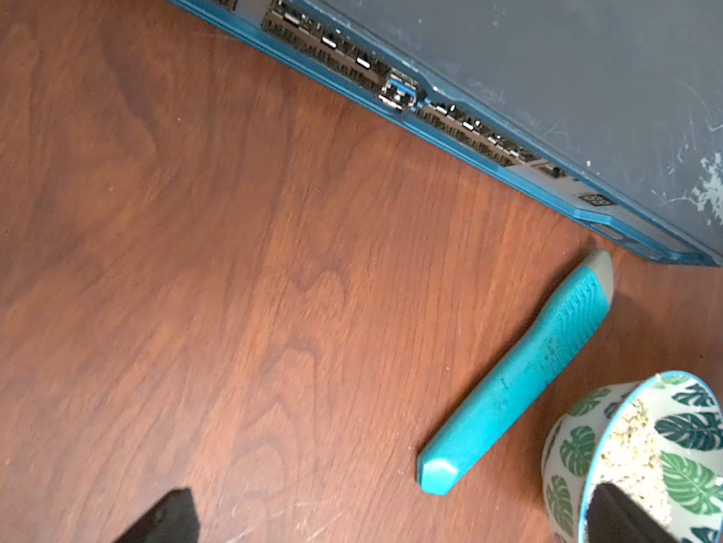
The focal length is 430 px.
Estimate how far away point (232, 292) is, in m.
0.17
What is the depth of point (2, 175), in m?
0.14
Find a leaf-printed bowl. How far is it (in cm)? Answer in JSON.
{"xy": [677, 397], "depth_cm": 23.7}
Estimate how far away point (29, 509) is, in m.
0.14
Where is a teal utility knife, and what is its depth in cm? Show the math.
Position in the image: (514, 383)
Edges: (425, 491), (612, 266)
Span in pixels = √((612 - 425)² + (491 - 266)²) = 293 px
Actual span ≈ 15.4 cm
Depth = focal length × actual span / span in pixels = 430 × 15.4 / 293 = 22.6 cm
